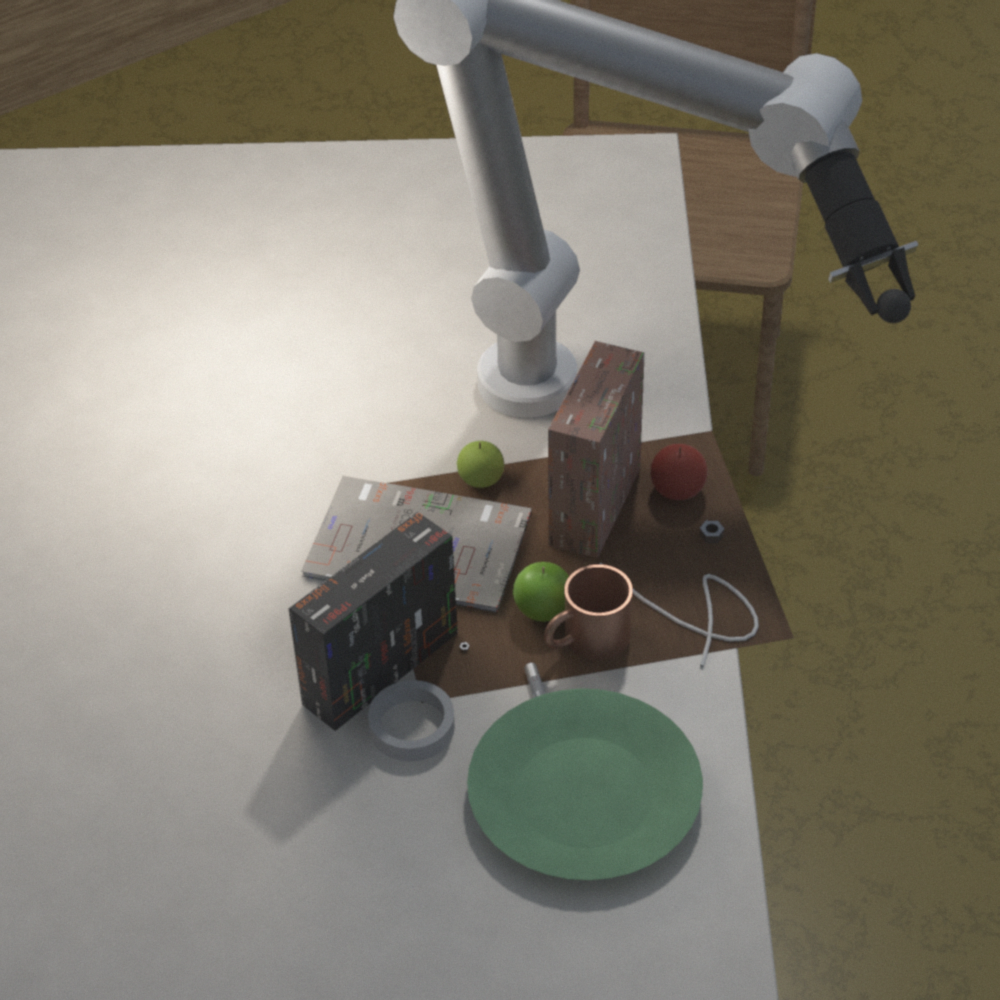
Prompt: If you measured from the camera, would the spot at (303, 94) or the nut near (711, 536) be closer?
Response: Comparing how far the spot at (303, 94) and the nut near (711, 536) are from the camera, the nearer is the nut near (711, 536).

Prompt: If you measured from the camera, would the spot at (223, 22) or the mug near (595, 613) be closer?
Response: Comparing how far the spot at (223, 22) and the mug near (595, 613) are from the camera, the nearer is the mug near (595, 613).

Prompt: If you measured from the camera, would the spot at (981, 802) or the ball near (893, 306) be closer?
Response: Comparing how far the spot at (981, 802) and the ball near (893, 306) are from the camera, the nearer is the ball near (893, 306).

Prompt: Tell me the distance from the viewpoint to the box near (374, 620). Measure in m.
Response: Relative to the camera, the box near (374, 620) sits at a depth of 2.36 m.

Prompt: How far into the scene is the spot at (600, 722), counting from the camera, in m?
Response: The depth of the spot at (600, 722) is 2.41 m.

Prompt: depth from camera for the spot at (806, 160)
Measure in m.
Response: The spot at (806, 160) lies at roughly 2.46 m from the camera.

Prompt: 1.1 m — is the spot at (286, 918) closer than that to the camera?
Response: No

